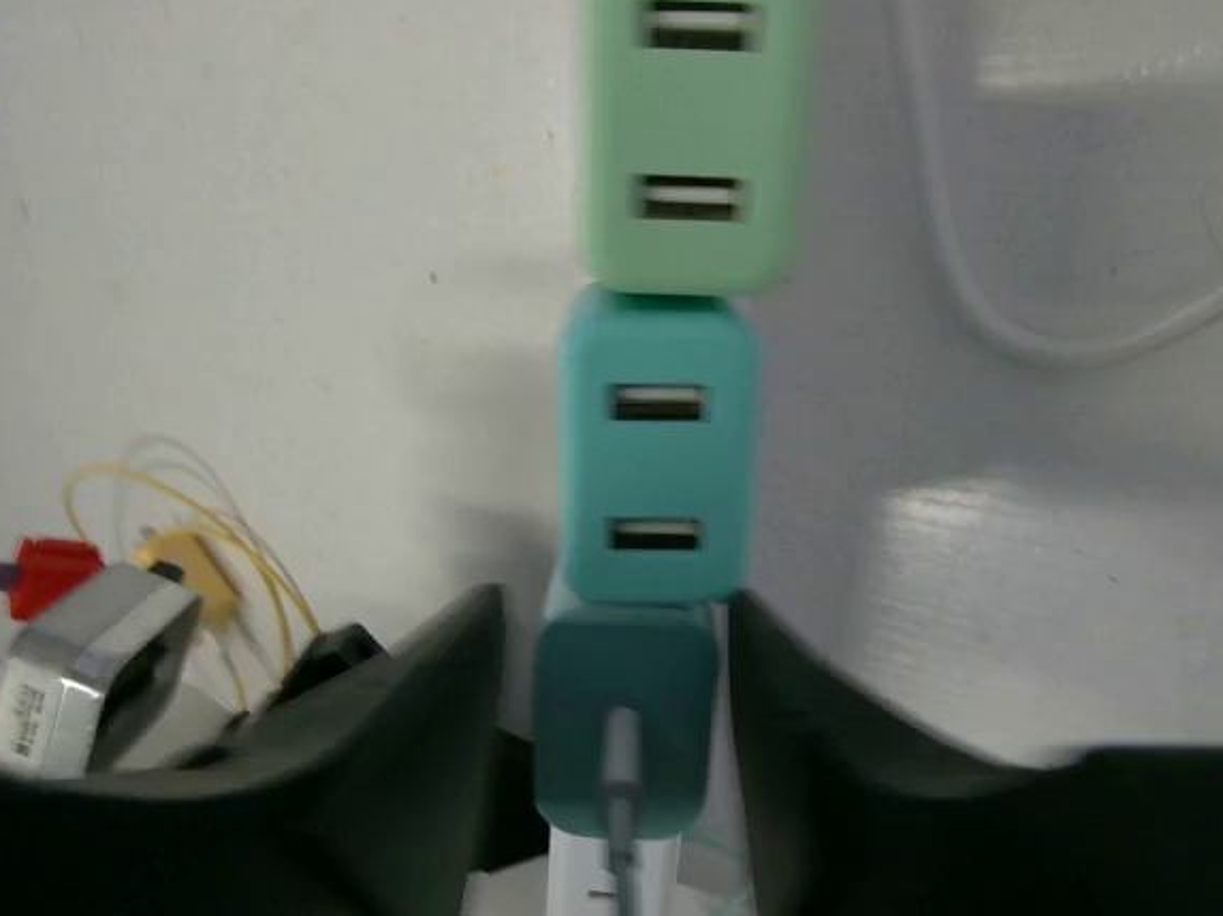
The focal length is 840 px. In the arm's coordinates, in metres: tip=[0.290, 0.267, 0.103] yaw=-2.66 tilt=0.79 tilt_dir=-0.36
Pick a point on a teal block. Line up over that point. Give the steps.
Teal block: at (658, 443)
Where the gripper would land: (818, 480)
Gap right in the image ≈ 0.024 m, after correcting for the viewing angle (in raw pixels, the point is left of the landing spot)
Gap up in the image ≈ 0.038 m
Image right, in the arm's axes = (cos(yaw), sin(yaw)) = (cos(-2.66), sin(-2.66)) = (-0.886, -0.463)
Image up, in the arm's axes = (-sin(yaw), cos(yaw)) = (0.463, -0.886)
Move = gap right × image right + gap up × image up = 0.024 × (-0.886, -0.463) + 0.038 × (0.463, -0.886) = (-0.004, -0.045) m
Goal = tip + move = (0.290, 0.267) + (-0.004, -0.045) = (0.286, 0.222) m
Length of the move = √((-0.004)² + (-0.045)²) = 0.045 m
Lined up to begin with (within 0.02 m)? 0.045 ≥ 0.02, so no
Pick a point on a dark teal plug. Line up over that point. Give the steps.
Dark teal plug: at (624, 667)
Where the gripper would land: (818, 480)
Gap right in the image ≈ 0.020 m, after correcting for the viewing angle (in raw pixels, the point is left of the landing spot)
Gap up in the image ≈ 0.005 m, after correcting for the viewing angle (in raw pixels, the point is below the landing spot)
Image right, in the arm's axes = (cos(yaw), sin(yaw)) = (cos(-2.66), sin(-2.66)) = (-0.886, -0.463)
Image up, in the arm's axes = (-sin(yaw), cos(yaw)) = (0.463, -0.886)
Move = gap right × image right + gap up × image up = 0.020 × (-0.886, -0.463) + 0.005 × (0.463, -0.886) = (-0.015, -0.014) m
Goal = tip + move = (0.290, 0.267) + (-0.015, -0.014) = (0.275, 0.253) m
Length of the move = √((-0.015)² + (-0.014)²) = 0.021 m
Lined up to begin with (within 0.02 m)? 0.021 ≥ 0.02, so no
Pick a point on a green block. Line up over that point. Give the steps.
Green block: at (690, 122)
Where the gripper would land: (818, 480)
Gap right in the image ≈ 0.027 m, after correcting for the viewing angle (in raw pixels, the point is left of the landing spot)
Gap up in the image ≈ 0.076 m
Image right, in the arm's axes = (cos(yaw), sin(yaw)) = (cos(-2.66), sin(-2.66)) = (-0.886, -0.463)
Image up, in the arm's axes = (-sin(yaw), cos(yaw)) = (0.463, -0.886)
Move = gap right × image right + gap up × image up = 0.027 × (-0.886, -0.463) + 0.076 × (0.463, -0.886) = (0.011, -0.080) m
Goal = tip + move = (0.290, 0.267) + (0.011, -0.080) = (0.301, 0.187) m
Length of the move = √(0.011² + (-0.080)²) = 0.081 m
Lined up to begin with (within 0.02 m)? 0.081 ≥ 0.02, so no
